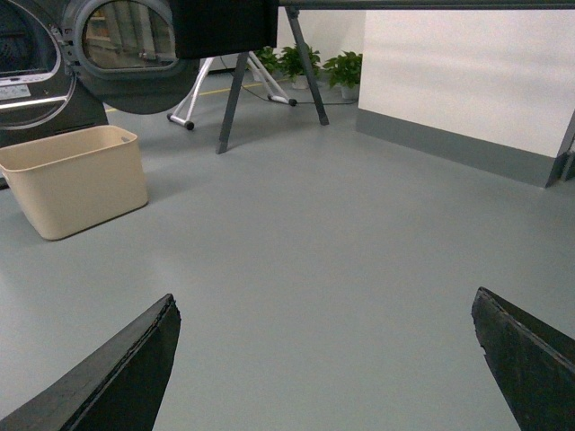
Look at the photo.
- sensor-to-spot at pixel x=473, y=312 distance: 9.9 cm
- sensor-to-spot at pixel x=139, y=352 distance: 7.8 cm
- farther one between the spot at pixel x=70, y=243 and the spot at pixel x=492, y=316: the spot at pixel x=70, y=243
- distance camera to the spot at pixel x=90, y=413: 6.3 cm
